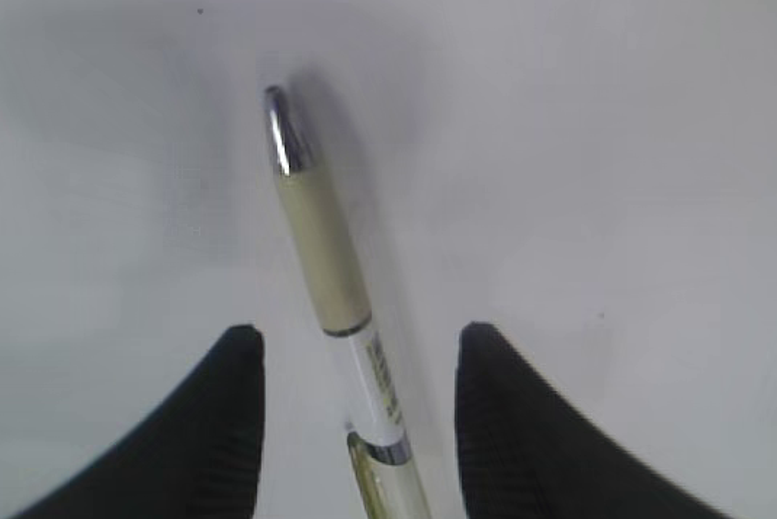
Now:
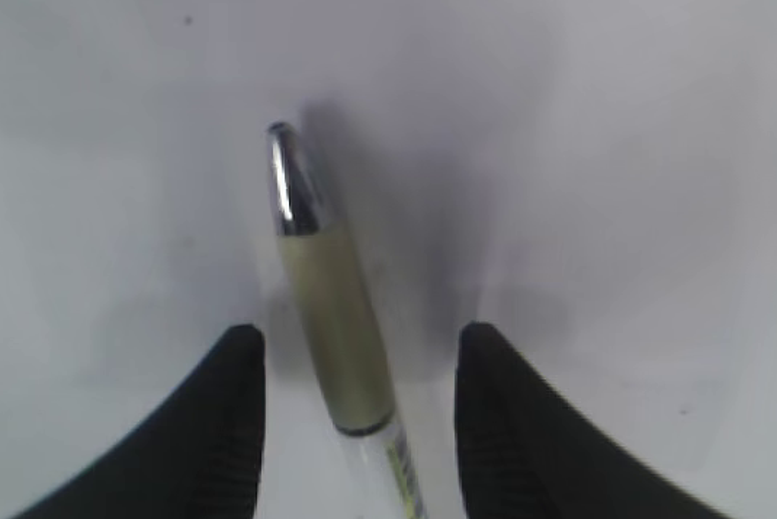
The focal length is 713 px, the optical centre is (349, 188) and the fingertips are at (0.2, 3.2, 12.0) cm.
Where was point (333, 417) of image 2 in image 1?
[319, 320]
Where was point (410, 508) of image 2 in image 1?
[387, 398]
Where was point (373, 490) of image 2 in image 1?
[356, 383]
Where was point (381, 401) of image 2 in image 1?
[359, 307]
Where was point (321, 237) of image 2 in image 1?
[308, 175]
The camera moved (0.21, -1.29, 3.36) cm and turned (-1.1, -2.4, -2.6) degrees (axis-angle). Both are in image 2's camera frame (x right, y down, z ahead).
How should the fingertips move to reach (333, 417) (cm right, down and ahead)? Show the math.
Same point in image 1: (319, 320)
Lens distortion: small
Corrected for the turn = (319, 320) rotated by (1.1, 2.4, 2.6) degrees = (343, 305)
Disparity in y = 305 - 417 = -112 px
Pixels from centre = 305 - 188 = 117 px
Depth = (focal length × move down - pixels from centre × move ahead) / disparity = (713 × (-1.29) - 117 × 3.36) / (-112) = (-919.77 - 393.12) / (-112) = -1312.89 / (-112) = 11.7 cm
Right of the camera = (x - centre x) × depth / focal length = (333 - 349) × 11.7 / 713 = -0.3 cm
Down from the camera = (y - centre y) × depth / focal length = (417 - 188) × 11.7 / 713 = 3.8 cm
Offset = (right, down, depth) - fingertips = (-0.3, 3.8, 11.7) - (0.2, 3.2, 12.0) = (-0.5, 0.6, -0.3) cm
Would closing now pinch that exact spot? yes
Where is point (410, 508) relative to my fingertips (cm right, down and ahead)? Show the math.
Same point in image 1: (387, 398)
Lens distortion: small
Corrected for the turn = (387, 398) rotated by (1.1, 2.4, 2.6) degrees = (407, 386)
Disparity in y = 386 - 508 = -122 px
Pixels from centre = 386 - 188 = 198 px
Depth = (focal length × move down - pixels from centre × move ahead) / disparity = (713 × (-1.29) - 198 × 3.36) / (-122) = (-919.77 - 665.28) / (-122) = -1585.05 / (-122) = 13.0 cm
Right of the camera = (x - centre x) × depth / focal length = (410 - 349) × 13.0 / 713 = 1.1 cm
Down from the camera = (y - centre y) × depth / focal length = (508 - 188) × 13.0 / 713 = 5.8 cm
Offset = (right, down, depth) - fingertips = (1.1, 5.8, 13.0) - (0.2, 3.2, 12.0) = (0.9, 2.6, 1.0) cm
Would closing now pinch that exact spot? no
